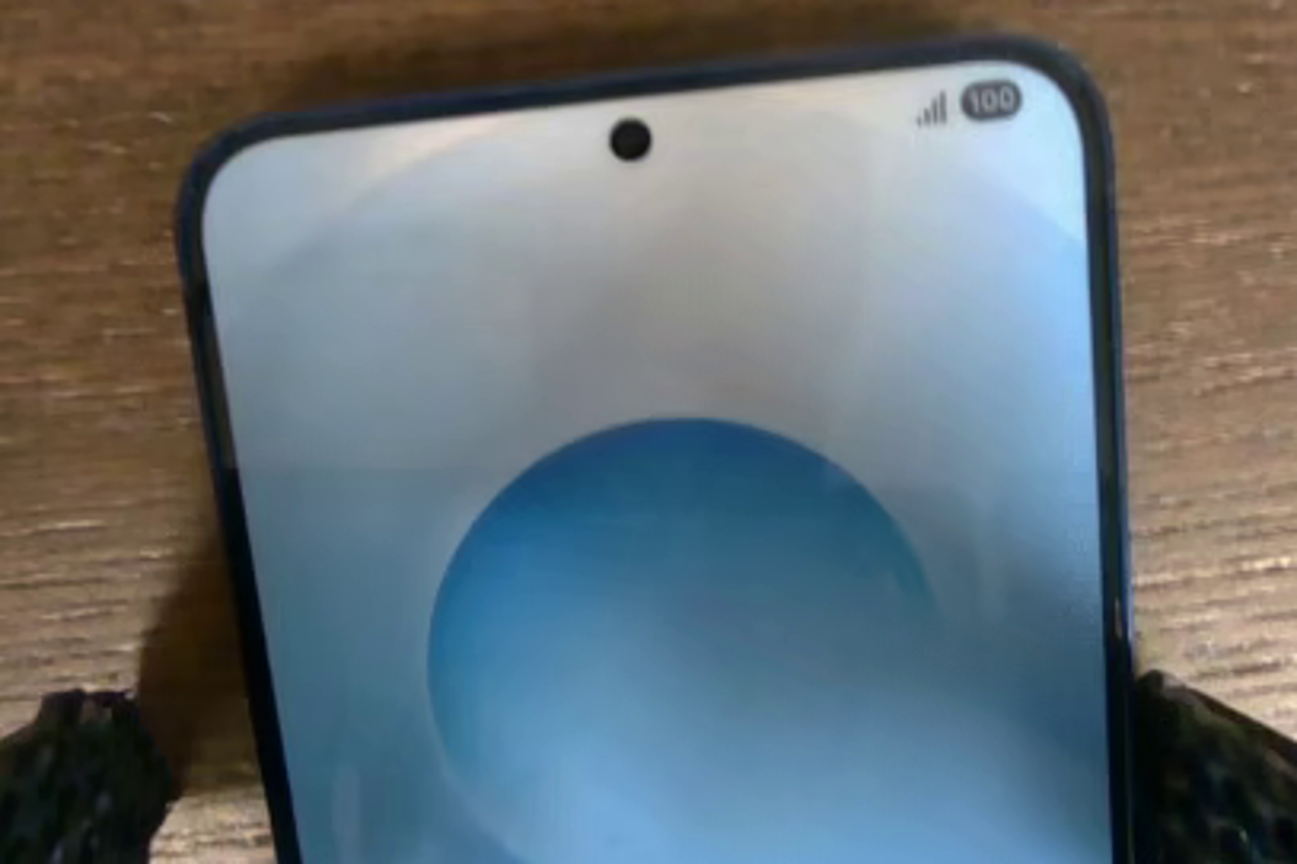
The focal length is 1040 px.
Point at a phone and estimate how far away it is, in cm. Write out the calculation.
Pixel: (654, 333)
Endpoints: (223, 529), (1124, 491)
Size in the image = √((1124 - 223)² + (529 - 491)²) = 902 px
Real size ≈ 7.6 cm
Distance from the camera = focal length · real size / size in the image = 1040 · 7.6 / 902 = 8.8 cm
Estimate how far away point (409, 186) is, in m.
0.085
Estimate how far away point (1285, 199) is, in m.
0.095
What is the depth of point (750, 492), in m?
0.087
